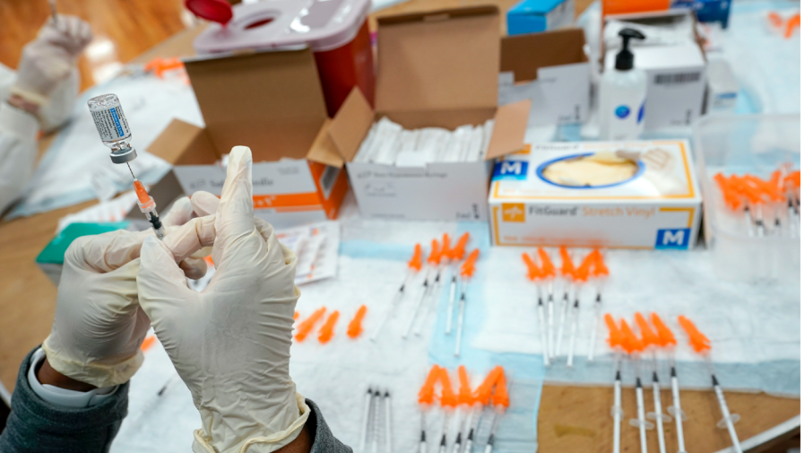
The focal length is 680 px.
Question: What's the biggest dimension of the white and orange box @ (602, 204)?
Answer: 0.23 m

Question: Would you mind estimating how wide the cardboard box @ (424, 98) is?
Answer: 0.22 m

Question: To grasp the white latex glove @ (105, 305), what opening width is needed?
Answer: 0.08 m

